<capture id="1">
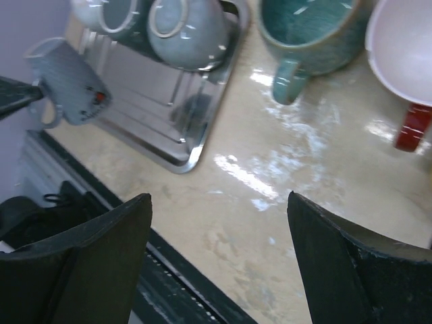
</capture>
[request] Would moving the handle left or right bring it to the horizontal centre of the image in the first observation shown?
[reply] left
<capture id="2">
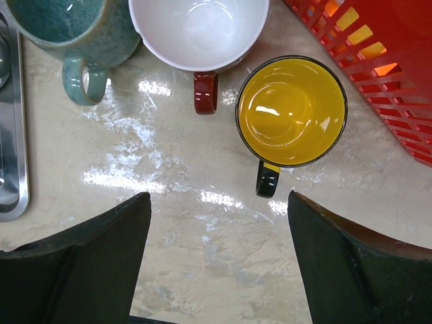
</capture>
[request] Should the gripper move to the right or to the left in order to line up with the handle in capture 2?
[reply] left
